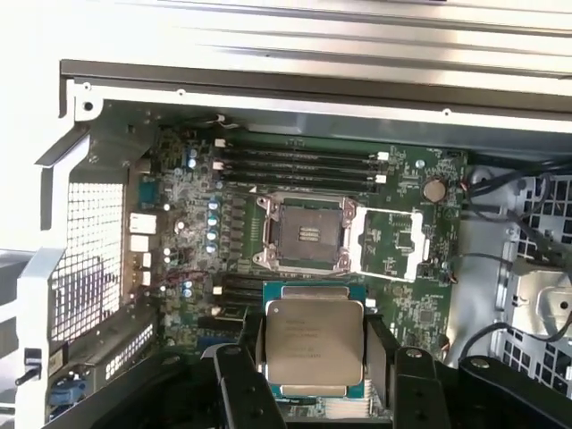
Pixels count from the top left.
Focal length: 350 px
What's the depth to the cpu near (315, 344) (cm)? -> 15.4cm.
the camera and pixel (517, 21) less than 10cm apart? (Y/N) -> N.
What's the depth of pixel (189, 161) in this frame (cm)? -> 32.8cm.
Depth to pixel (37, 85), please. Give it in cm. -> 18.4cm.
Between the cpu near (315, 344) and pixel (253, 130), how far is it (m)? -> 0.227m.
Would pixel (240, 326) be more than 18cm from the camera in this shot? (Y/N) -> Y.
